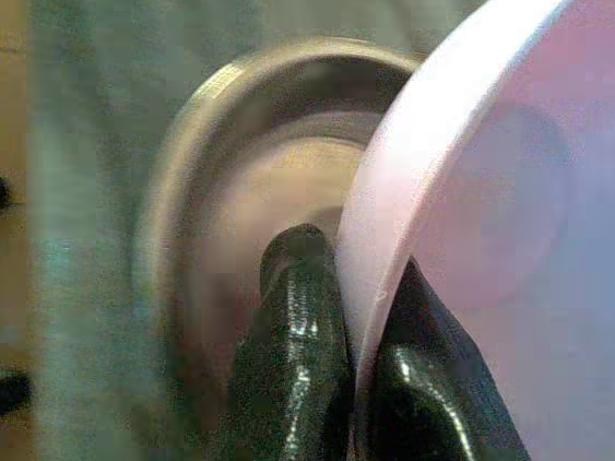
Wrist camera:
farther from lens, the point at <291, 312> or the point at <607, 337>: the point at <607, 337>
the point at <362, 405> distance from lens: 6.6cm
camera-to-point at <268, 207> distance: 14.1cm
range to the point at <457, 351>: 6.1cm
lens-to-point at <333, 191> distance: 14.9cm
